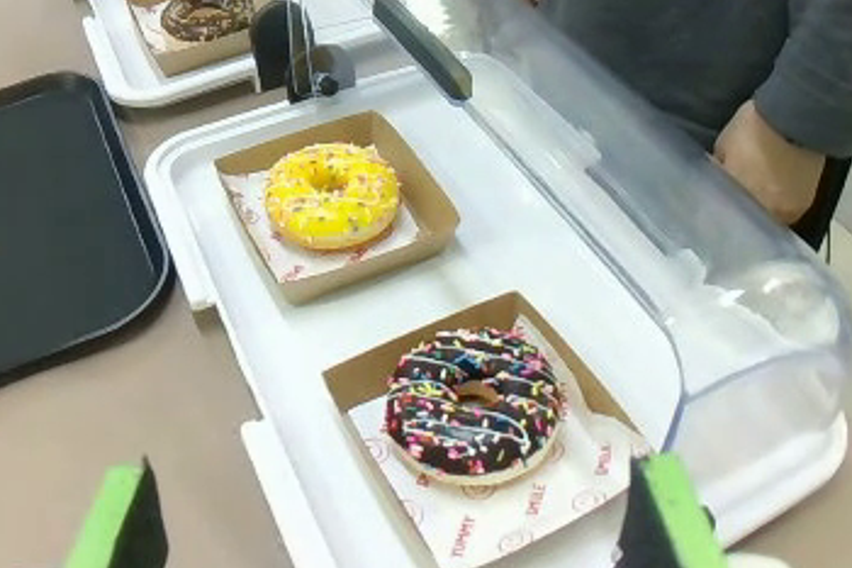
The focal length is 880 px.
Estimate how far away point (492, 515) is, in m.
0.43
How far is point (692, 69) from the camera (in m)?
0.64
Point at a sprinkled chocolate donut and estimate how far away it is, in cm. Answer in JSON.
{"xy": [473, 405], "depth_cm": 44.5}
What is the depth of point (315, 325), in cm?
53.8
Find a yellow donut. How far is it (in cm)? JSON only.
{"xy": [334, 193], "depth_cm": 59.1}
